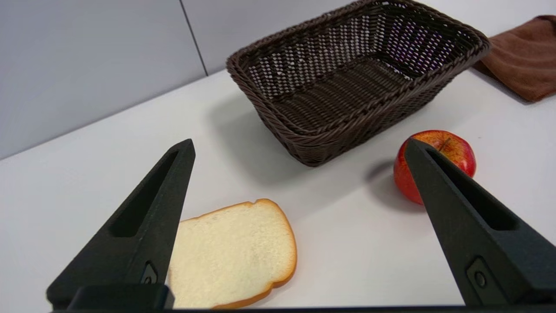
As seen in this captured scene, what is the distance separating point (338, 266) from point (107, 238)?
257 millimetres

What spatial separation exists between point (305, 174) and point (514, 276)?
0.305 m

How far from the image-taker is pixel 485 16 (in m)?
0.561

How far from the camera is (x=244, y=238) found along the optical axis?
29.9 centimetres

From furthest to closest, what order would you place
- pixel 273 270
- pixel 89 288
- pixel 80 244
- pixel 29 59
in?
pixel 29 59 > pixel 80 244 > pixel 273 270 > pixel 89 288

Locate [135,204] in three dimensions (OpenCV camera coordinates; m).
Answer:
(-0.045, 0.013, 0.085)

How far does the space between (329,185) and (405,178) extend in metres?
0.092

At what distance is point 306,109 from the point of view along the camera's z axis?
1.421 feet

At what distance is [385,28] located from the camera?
18.11 inches

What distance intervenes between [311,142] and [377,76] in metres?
0.260

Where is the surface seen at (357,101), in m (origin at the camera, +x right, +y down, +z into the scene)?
(0.116, -0.091, 0.435)

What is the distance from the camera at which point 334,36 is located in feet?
1.430

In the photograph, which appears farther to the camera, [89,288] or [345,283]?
[345,283]

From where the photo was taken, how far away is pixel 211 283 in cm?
27.3

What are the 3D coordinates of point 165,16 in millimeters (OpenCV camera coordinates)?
(-189, -232, 449)

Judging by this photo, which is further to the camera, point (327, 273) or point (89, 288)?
point (327, 273)

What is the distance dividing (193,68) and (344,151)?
1.091ft

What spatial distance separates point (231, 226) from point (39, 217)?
27.6 centimetres

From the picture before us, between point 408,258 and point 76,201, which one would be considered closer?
point 408,258

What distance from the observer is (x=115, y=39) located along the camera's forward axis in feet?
1.423

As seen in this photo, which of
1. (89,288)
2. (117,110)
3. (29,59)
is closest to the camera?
(89,288)

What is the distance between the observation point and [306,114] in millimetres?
426

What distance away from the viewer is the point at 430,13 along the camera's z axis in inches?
15.42
